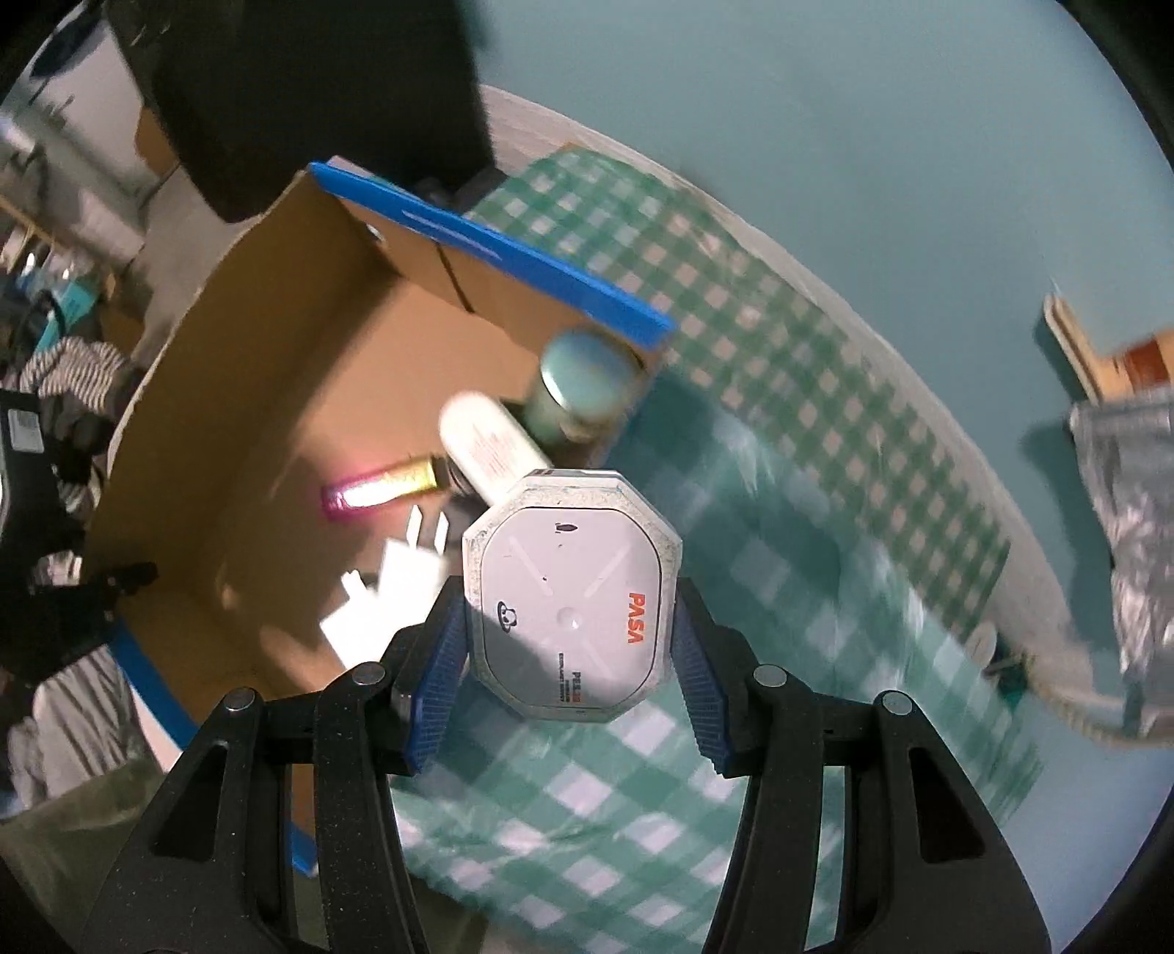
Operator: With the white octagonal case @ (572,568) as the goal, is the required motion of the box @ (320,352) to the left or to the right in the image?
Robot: right
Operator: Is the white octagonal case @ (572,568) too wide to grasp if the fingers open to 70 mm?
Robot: no
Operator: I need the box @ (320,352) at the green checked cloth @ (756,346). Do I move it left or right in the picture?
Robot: right
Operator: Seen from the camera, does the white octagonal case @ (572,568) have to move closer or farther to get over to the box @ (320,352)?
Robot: farther
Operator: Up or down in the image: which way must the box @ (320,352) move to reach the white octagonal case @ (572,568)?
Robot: down
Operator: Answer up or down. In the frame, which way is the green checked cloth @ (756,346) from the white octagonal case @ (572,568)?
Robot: up
